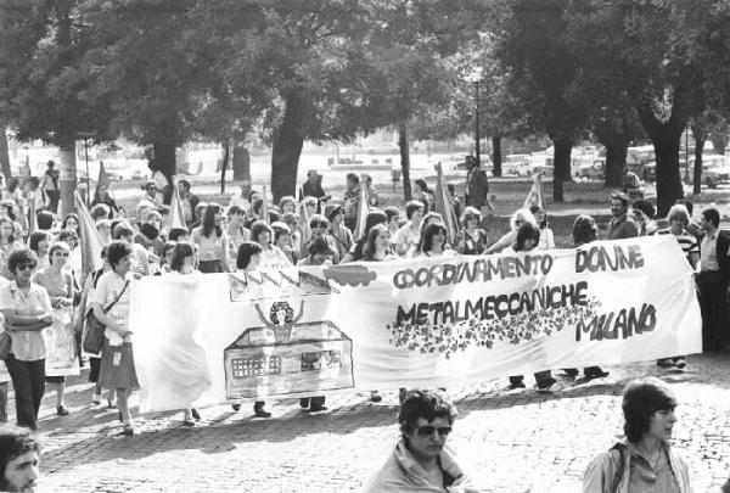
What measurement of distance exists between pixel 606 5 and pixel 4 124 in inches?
682

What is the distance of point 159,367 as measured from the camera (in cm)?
1102

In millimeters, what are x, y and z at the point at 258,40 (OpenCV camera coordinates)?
(-2352, -4543, 29500)

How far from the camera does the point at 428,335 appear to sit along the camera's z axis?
11.9m

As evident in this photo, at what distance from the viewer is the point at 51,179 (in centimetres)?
3259

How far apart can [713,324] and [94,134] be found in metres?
25.3

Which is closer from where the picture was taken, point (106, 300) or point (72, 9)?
point (106, 300)

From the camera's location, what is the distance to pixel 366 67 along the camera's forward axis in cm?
3150

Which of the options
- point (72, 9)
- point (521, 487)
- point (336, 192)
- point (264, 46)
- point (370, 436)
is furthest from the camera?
point (336, 192)

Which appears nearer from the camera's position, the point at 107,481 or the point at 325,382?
the point at 107,481

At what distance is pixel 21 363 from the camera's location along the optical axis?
1033 centimetres

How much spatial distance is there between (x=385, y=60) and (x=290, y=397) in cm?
2060

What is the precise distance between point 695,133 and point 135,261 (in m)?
34.6

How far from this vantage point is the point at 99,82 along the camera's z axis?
3259 cm

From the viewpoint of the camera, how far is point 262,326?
11.3 meters

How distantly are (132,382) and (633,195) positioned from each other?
18.8m

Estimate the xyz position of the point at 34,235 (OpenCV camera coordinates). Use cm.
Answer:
(-318, -11, 1287)

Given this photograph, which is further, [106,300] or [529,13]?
[529,13]

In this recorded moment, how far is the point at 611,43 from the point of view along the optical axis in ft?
101

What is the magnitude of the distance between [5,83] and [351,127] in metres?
10.0

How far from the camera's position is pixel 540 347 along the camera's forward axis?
40.3 ft

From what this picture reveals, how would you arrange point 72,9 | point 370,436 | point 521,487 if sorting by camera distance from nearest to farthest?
point 521,487
point 370,436
point 72,9

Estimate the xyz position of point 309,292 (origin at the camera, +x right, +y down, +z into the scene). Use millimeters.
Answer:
(-476, 398, 11492)
